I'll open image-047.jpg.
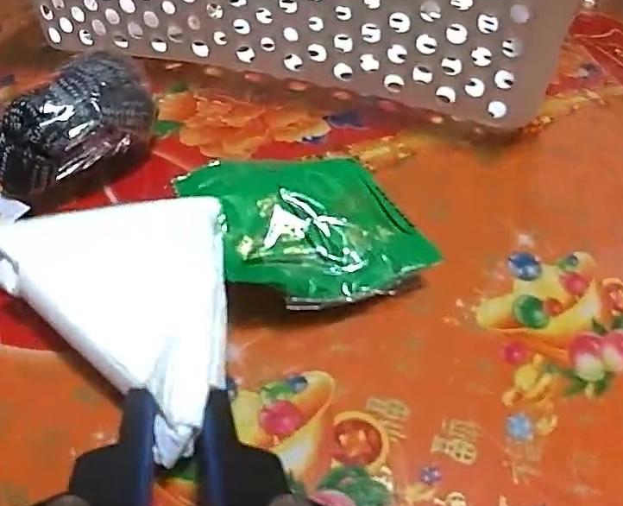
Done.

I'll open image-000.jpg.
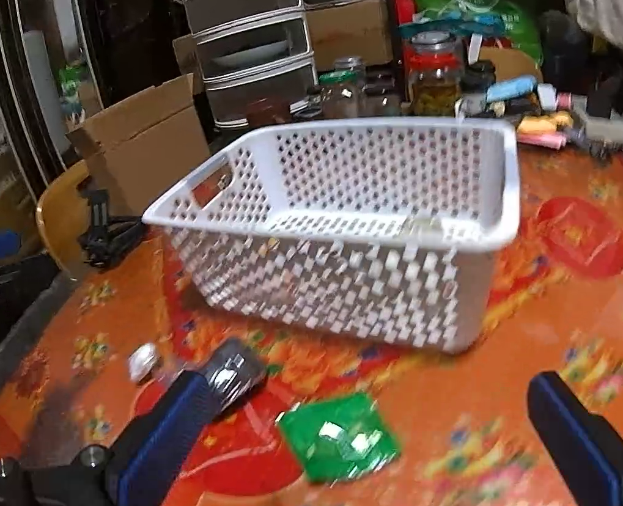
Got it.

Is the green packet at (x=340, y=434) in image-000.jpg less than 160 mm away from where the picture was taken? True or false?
False.
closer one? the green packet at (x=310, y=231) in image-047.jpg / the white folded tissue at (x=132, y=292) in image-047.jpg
The white folded tissue is in front.
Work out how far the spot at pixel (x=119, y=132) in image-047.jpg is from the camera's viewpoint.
Roughly 184 mm.
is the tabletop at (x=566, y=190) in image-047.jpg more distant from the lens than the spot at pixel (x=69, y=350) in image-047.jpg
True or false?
True.
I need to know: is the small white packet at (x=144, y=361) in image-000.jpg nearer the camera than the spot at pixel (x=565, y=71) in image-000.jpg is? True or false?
True.
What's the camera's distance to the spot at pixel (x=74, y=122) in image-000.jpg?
Roughly 1708 mm.
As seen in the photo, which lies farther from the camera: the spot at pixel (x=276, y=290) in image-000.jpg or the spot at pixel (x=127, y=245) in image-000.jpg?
That's the spot at pixel (x=127, y=245) in image-000.jpg.
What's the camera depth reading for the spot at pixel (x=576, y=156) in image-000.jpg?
Approximately 490 mm.
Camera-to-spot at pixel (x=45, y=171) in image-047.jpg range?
I'd estimate 171 mm.
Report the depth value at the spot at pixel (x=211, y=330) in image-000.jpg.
About 370 mm from the camera.
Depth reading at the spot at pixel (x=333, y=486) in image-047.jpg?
The depth is 128 mm.
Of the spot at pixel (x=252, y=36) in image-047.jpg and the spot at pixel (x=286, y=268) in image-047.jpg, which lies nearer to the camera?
The spot at pixel (x=286, y=268) in image-047.jpg, it seems.
